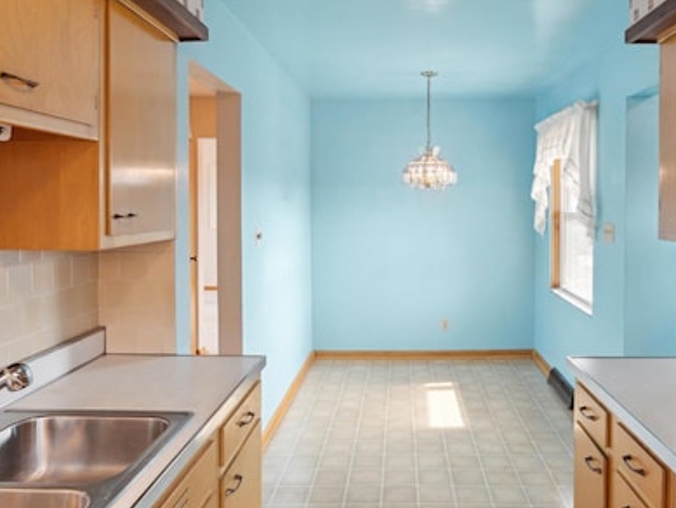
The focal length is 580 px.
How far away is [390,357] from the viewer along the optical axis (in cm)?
581

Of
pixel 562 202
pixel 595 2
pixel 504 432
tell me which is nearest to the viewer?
pixel 595 2

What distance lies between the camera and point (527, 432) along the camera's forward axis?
3.84 meters

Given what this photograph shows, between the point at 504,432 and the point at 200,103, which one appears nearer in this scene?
the point at 504,432

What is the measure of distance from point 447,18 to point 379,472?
2.59 meters

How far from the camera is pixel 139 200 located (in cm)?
195

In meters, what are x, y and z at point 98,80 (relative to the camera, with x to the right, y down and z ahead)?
(-0.66, -0.48, 1.67)

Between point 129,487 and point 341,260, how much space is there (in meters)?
4.60

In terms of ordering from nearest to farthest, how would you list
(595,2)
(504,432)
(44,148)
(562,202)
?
(44,148), (595,2), (504,432), (562,202)

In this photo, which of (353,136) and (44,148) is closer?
(44,148)

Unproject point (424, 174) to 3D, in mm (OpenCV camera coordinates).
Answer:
(713, -645, 4653)

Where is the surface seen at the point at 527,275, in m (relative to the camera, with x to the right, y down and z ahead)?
(1.89, 0.21, 5.65)

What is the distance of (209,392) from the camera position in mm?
1901

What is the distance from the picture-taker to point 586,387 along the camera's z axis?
2010 mm

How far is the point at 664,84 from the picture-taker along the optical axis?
1946 mm

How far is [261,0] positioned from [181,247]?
1.36 meters

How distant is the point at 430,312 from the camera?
5.78 meters

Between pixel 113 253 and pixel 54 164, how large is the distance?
0.71m

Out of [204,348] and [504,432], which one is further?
[204,348]

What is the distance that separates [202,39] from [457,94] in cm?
362

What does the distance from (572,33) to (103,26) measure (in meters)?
2.78

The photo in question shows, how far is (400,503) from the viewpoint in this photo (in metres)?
2.98

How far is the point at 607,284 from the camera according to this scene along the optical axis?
3.61 meters
